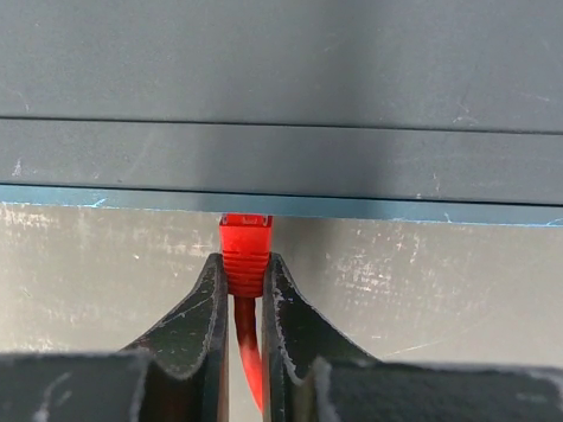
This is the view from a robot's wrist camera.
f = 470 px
[request] distance camera the red plug at x=244, y=231
[reply] Estimated at 12.2 centimeters.
[request] In this image, is point x=548, y=121 over 5 centimeters away from the camera? (Y/N)
[reply] Y.
[request] Measure how far point x=423, y=277 and the red plug at x=244, y=231 are from each other.
[reply] It's about 6.9 centimeters.
[request] Find the depth of point x=72, y=100.
[reply] About 9.7 centimeters from the camera.
[request] Determine the distance from point x=17, y=337 to point x=72, y=100.
[reply] Close to 11.9 centimeters.
